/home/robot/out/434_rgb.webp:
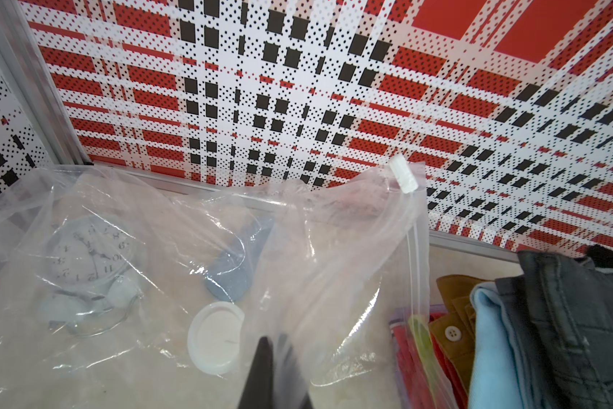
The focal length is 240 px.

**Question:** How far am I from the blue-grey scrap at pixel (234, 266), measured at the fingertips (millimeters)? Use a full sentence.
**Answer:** From the end effector fingertips to the blue-grey scrap at pixel (234, 266) it is 290mm.

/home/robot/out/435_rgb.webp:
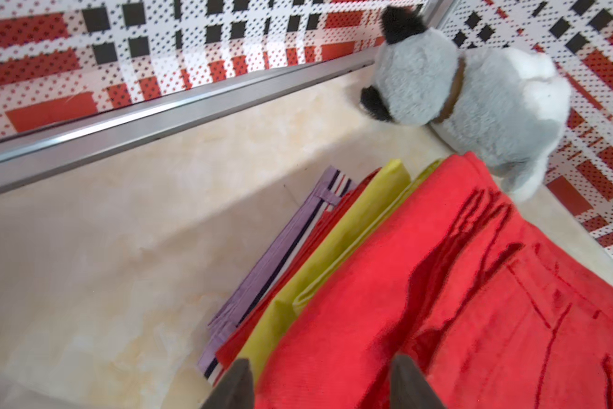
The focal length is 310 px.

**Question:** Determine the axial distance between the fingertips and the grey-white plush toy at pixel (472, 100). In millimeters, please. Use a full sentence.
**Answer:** Depth-wise, along the approach, the grey-white plush toy at pixel (472, 100) lies in front of the fingers by 311mm.

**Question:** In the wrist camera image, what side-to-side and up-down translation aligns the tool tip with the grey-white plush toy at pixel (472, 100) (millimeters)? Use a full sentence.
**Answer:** In the plane at right angles to the fingers, the tool must move to align with the grey-white plush toy at pixel (472, 100) by 181mm to the right and 17mm up.

